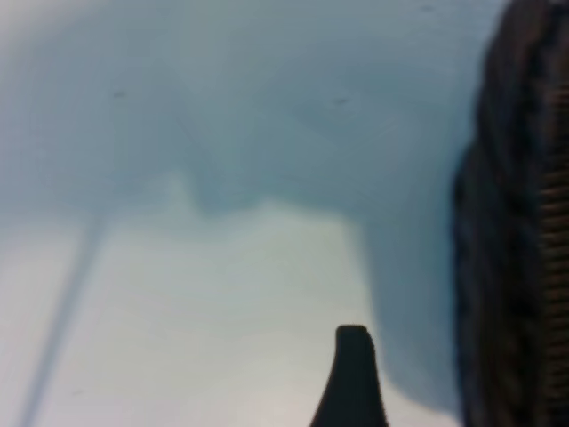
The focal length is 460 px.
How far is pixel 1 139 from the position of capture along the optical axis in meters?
0.114
